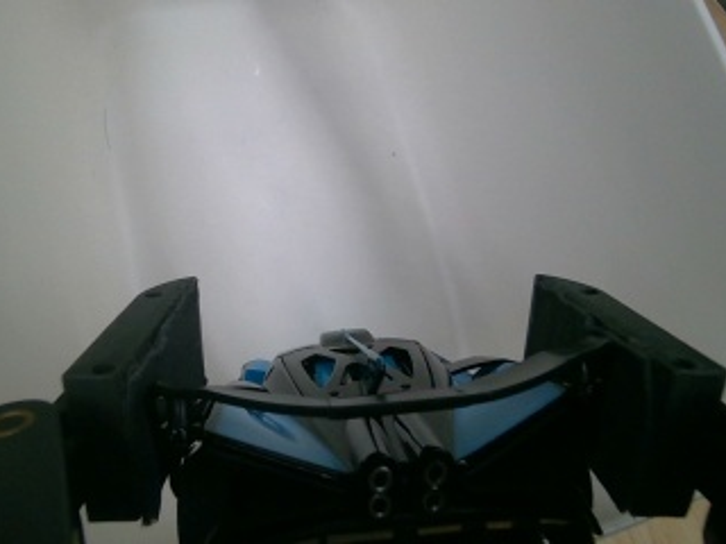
Distance between pixel column 148, row 96 and pixel column 166, row 164 please
1: 187 millimeters
2: 86 millimeters
3: 409 millimeters
4: 39 millimeters
=> 4
What is the distance between pixel column 218, row 293 and pixel column 398, row 39, measured point to point?
1: 312 millimeters
2: 173 millimeters
=> 2
pixel column 166, row 164 further than 100 millimeters from cam
1: No
2: Yes
=> 2
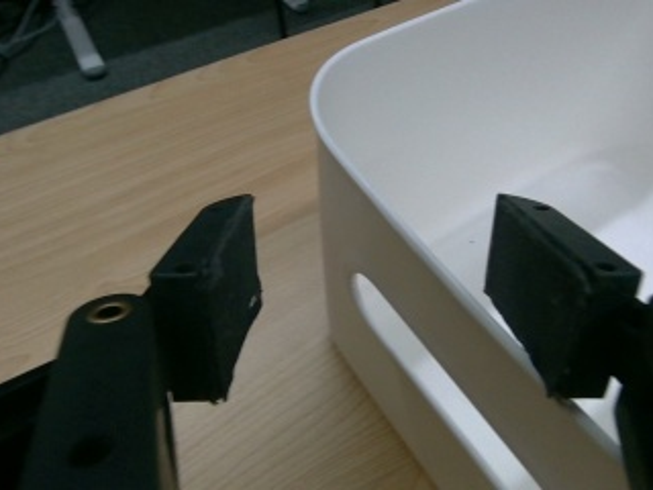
Distance between pixel column 201, row 78 and pixel column 101, row 227 please
1: 688 millimeters
2: 80 millimeters
3: 164 millimeters
4: 336 millimeters
=> 3
What is the distance between pixel column 103, row 143 and pixel column 74, row 47, measured point to point?
1: 881 millimeters
2: 1434 millimeters
=> 2
pixel column 101, row 227 further than 210 millimeters from cam
1: Yes
2: No
=> 1
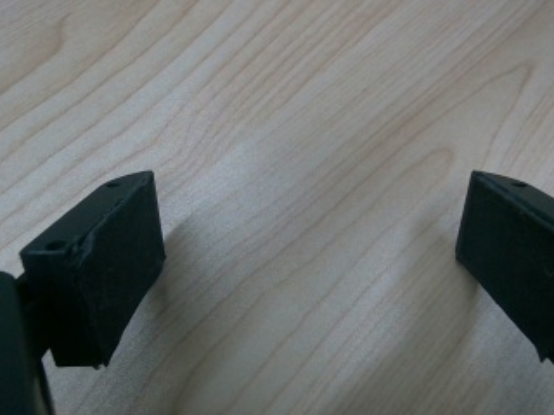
Distance between pixel column 244, row 201 and pixel column 66, row 393 please
1: 115 millimeters
2: 66 millimeters
=> 2
What is the distance between pixel column 219, row 45 and pixel column 392, row 237, measured point to point?
1: 46 millimeters
2: 90 millimeters
=> 2
pixel column 135, row 287 further than 200 millimeters from cam
1: Yes
2: No
=> 2
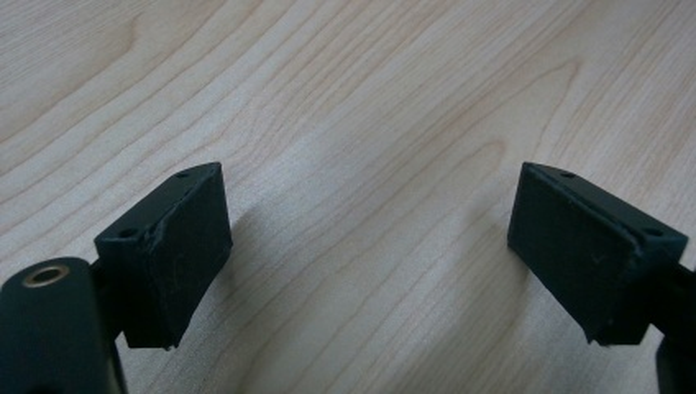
Distance between pixel column 56, row 36 and pixel column 634, row 23 please
1: 491 millimeters
2: 225 millimeters
3: 1071 millimeters
4: 2337 millimeters
=> 2
What is the distance between pixel column 675, row 322 and pixel column 396, row 28, measured point to point?
1: 58 millimeters
2: 122 millimeters
3: 28 millimeters
4: 257 millimeters
=> 2
pixel column 396, row 28 further than 100 millimeters from cam
1: No
2: Yes
=> 2
